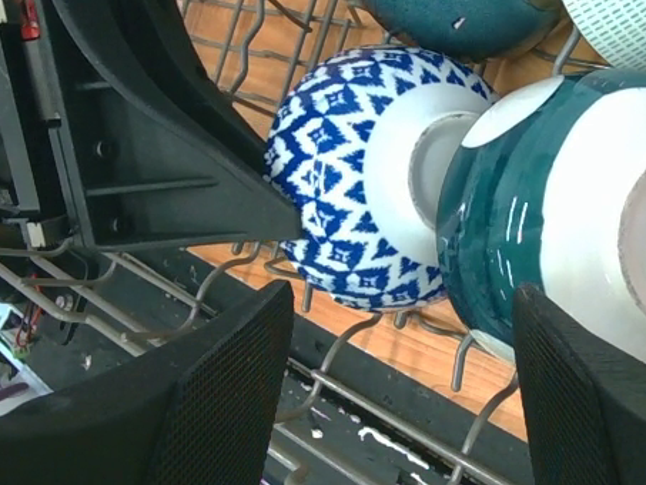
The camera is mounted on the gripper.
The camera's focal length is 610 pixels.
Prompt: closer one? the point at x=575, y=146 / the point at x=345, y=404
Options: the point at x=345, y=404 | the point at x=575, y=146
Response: the point at x=575, y=146

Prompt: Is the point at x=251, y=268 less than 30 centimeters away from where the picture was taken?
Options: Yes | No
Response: No

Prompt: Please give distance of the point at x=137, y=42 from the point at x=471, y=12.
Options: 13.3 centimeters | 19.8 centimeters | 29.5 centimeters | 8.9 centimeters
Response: 13.3 centimeters

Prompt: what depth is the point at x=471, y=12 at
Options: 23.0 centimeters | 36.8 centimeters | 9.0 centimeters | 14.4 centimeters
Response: 23.0 centimeters

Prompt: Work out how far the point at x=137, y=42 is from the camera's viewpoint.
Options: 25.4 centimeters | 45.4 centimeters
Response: 25.4 centimeters

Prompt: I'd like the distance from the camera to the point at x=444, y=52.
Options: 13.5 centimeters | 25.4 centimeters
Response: 25.4 centimeters

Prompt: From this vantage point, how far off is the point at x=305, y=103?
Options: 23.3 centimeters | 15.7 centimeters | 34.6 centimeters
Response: 23.3 centimeters

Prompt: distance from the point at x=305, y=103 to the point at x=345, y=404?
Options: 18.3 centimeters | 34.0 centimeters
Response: 18.3 centimeters

